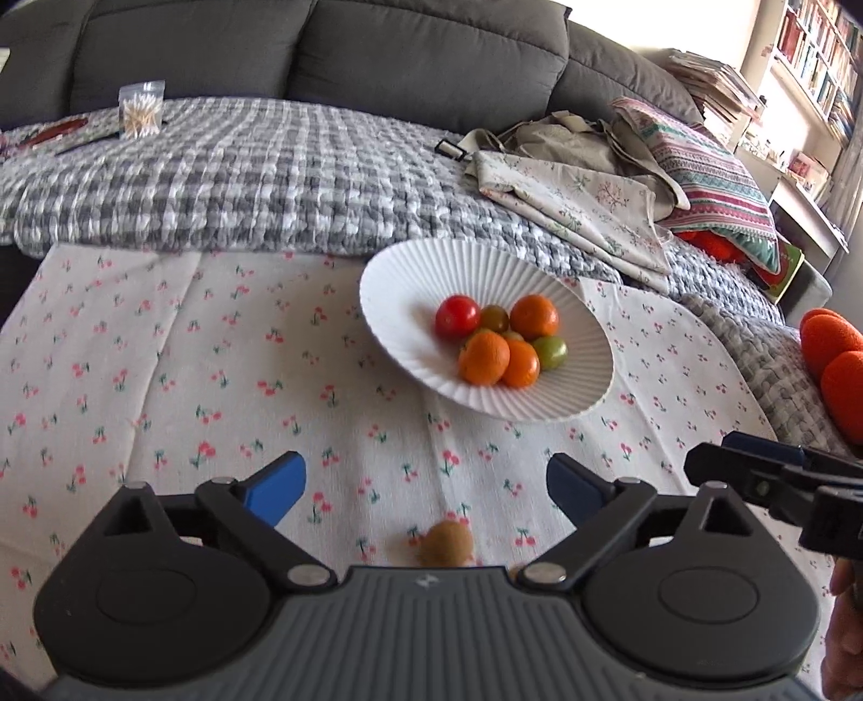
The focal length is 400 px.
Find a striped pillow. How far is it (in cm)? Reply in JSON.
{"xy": [729, 205], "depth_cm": 54.9}
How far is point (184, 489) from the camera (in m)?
0.191
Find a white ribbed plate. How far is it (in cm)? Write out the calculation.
Location: (409, 278)
Edge pixels: (365, 269), (607, 390)
Apparent size = sqrt((607 - 365)^2 + (390 - 269)^2) = 271 px
Actual size ≈ 21.1 cm
Depth = focal length * actual size / apparent size = 400 * 21.1 / 271 = 31.1 cm
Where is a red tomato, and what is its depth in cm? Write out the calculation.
Location: (457, 320)
Edge pixels: (435, 317), (480, 317)
Apparent size = 480 - 435 = 45 px
Actual size ≈ 3.6 cm
Depth = focal length * actual size / apparent size = 400 * 3.6 / 45 = 32.0 cm
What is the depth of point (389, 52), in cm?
64.7
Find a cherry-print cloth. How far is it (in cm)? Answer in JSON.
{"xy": [175, 373], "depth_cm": 24.2}
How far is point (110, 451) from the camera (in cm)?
18.7
